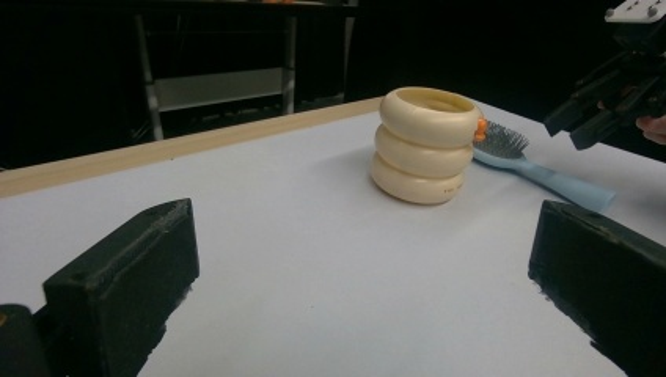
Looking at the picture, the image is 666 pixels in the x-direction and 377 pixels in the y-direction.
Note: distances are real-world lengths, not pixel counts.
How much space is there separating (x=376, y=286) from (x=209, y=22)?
1779mm

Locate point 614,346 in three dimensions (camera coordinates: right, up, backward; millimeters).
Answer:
(56, -31, -67)

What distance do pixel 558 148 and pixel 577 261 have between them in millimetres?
550

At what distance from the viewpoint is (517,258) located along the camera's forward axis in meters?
0.302

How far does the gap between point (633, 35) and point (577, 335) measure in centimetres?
30.1

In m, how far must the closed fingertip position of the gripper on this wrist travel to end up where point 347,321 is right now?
0.140

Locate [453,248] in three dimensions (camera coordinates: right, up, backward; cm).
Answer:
(10.7, -5.4, -30.3)

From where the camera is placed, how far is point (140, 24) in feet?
4.328

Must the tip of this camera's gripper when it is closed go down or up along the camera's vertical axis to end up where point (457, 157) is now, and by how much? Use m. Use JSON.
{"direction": "up", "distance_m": 0.037}

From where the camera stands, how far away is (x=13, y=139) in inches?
47.42

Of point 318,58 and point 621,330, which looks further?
point 318,58

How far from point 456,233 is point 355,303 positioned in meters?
0.136

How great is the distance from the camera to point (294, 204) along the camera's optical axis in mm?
335

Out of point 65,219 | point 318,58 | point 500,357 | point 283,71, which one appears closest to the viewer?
point 500,357

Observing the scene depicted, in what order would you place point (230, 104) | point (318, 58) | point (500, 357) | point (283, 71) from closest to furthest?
point (500, 357)
point (283, 71)
point (230, 104)
point (318, 58)

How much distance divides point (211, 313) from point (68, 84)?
4.350 feet

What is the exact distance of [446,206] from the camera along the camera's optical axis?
0.362m

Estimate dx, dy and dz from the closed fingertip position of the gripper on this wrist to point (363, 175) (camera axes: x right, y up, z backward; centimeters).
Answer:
(2.6, 2.3, -28.6)

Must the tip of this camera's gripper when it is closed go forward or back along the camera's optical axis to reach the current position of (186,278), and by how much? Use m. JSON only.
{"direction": "back", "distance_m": 0.031}

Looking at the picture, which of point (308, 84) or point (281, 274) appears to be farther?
point (308, 84)

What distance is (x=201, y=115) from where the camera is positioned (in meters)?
2.056

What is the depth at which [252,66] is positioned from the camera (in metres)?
1.966

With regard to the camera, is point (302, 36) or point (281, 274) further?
point (302, 36)

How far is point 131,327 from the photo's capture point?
0.204 feet

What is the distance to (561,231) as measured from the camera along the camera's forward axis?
78mm

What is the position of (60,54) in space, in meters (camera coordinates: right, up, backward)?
(-0.891, 0.440, -1.104)

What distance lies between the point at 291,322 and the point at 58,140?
145.1cm
